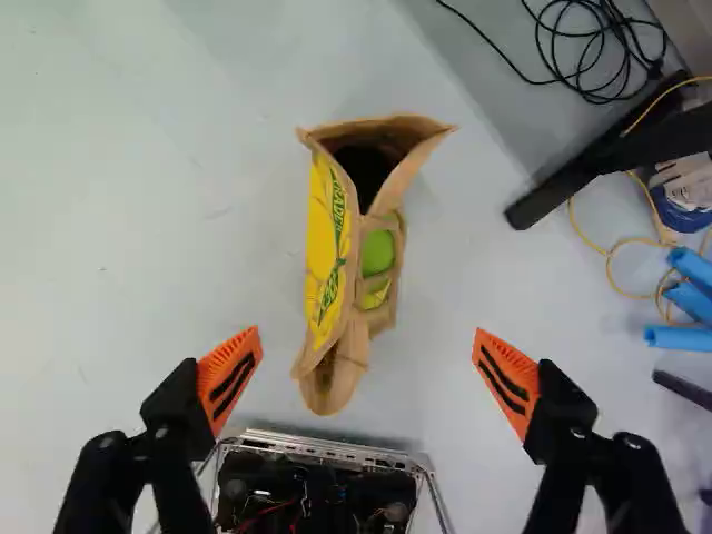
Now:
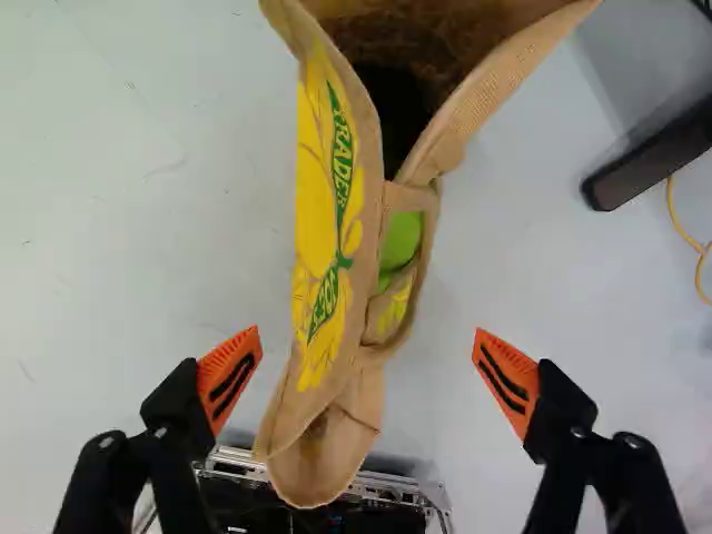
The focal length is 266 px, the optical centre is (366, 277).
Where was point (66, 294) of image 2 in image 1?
[127, 308]
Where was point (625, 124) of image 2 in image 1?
[529, 170]
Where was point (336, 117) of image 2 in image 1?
[334, 183]
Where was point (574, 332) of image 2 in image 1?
[518, 320]
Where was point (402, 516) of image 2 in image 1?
[396, 480]
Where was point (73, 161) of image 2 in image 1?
[145, 210]
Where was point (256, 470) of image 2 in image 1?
[276, 444]
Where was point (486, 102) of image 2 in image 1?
[406, 177]
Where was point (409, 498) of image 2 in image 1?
[402, 466]
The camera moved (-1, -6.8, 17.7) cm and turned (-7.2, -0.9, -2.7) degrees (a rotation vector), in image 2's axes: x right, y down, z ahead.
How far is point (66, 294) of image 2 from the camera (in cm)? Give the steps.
In image 1: (127, 308)
Lens distortion: too large to triangulate
Depth ≈ 50.5 cm
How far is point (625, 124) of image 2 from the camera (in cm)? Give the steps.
In image 1: (529, 170)
Lens distortion: too large to triangulate
Depth ≈ 44.4 cm
